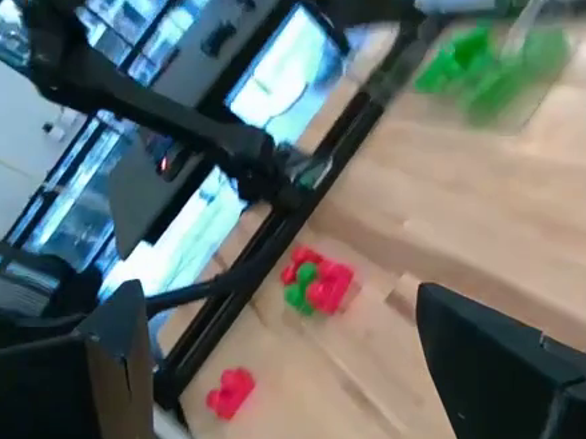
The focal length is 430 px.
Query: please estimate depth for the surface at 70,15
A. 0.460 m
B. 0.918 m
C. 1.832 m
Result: A. 0.460 m
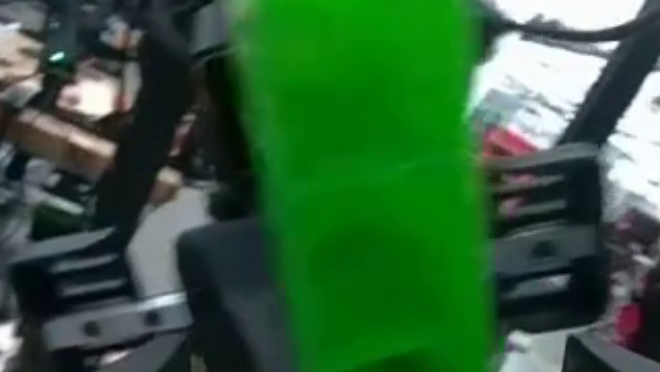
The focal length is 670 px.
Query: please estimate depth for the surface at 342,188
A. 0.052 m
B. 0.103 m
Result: B. 0.103 m
